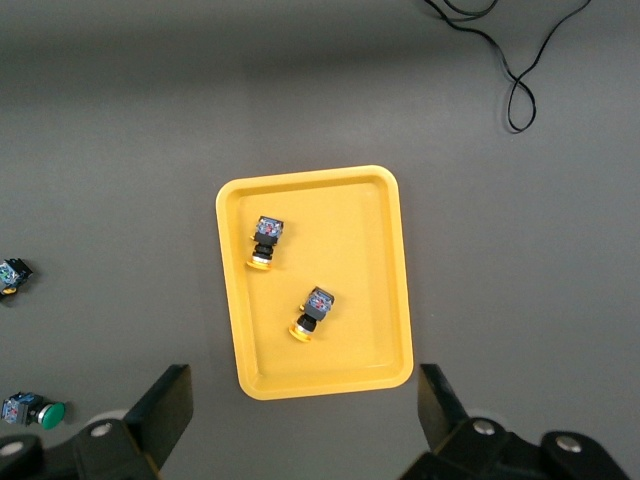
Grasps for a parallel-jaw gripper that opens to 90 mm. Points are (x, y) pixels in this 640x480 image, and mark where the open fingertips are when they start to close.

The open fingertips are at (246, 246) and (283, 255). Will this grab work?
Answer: Yes

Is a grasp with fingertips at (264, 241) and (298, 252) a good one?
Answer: No

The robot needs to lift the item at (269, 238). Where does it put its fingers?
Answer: [[250, 237], [283, 247]]

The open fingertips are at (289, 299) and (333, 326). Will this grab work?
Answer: Yes

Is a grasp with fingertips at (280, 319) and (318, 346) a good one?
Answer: Yes

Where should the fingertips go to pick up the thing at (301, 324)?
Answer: [[297, 303], [327, 321]]

